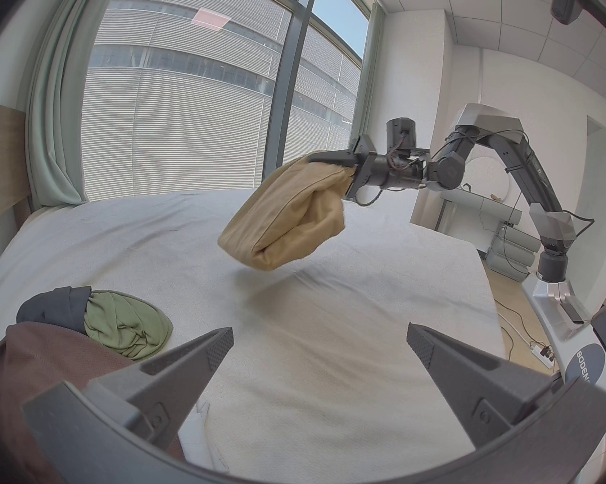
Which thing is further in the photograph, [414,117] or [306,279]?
[414,117]

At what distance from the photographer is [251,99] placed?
1.156m

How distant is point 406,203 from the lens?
6.000 feet

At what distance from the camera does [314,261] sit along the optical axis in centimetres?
47.2

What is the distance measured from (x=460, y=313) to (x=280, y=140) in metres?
1.510

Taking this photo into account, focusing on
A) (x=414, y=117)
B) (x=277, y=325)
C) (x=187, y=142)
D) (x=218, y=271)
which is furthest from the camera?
(x=414, y=117)

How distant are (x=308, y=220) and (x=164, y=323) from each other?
25.1 cm

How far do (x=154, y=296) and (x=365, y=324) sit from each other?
0.370m

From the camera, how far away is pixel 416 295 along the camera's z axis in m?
0.384

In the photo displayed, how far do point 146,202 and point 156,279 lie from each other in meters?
0.637

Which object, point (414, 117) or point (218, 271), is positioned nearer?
point (218, 271)

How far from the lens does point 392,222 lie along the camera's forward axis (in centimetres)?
99.3

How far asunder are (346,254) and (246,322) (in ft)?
1.148

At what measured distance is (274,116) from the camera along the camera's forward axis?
130.4cm

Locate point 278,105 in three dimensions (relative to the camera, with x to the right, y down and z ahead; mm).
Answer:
(-206, -1067, 1254)

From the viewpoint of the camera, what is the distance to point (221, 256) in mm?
427

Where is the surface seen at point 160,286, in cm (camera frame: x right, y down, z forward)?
(-26.3, 8.4, 29.4)

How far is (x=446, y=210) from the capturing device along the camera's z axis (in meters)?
2.008

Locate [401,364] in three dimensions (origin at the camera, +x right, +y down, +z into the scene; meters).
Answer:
(0.143, 0.185, 0.226)

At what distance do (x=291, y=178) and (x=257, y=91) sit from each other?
1.415m

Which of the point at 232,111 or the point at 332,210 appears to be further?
the point at 232,111

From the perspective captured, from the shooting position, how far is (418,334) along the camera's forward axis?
0.269ft

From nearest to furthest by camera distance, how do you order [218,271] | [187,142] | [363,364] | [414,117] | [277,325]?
1. [363,364]
2. [277,325]
3. [218,271]
4. [187,142]
5. [414,117]
